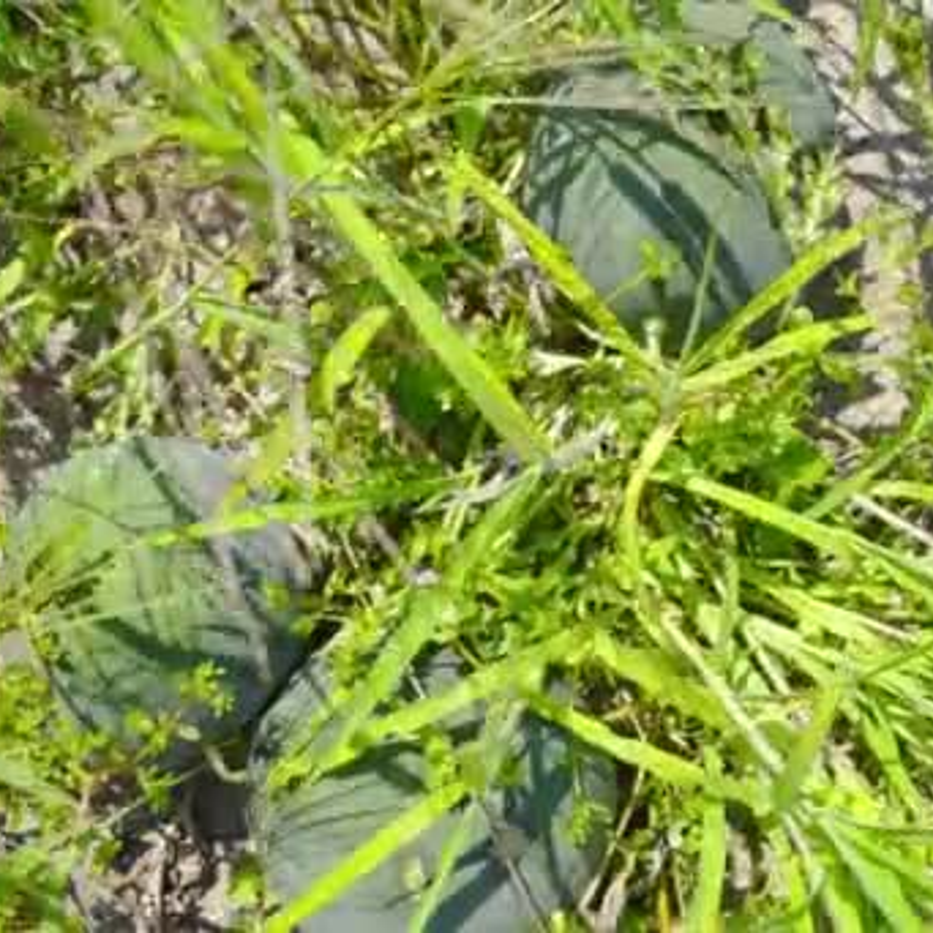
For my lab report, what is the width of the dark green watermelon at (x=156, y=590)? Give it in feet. 0.7ft.
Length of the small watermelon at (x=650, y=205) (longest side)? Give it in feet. 0.6ft.
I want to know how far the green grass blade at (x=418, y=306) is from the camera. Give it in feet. 5.9ft.
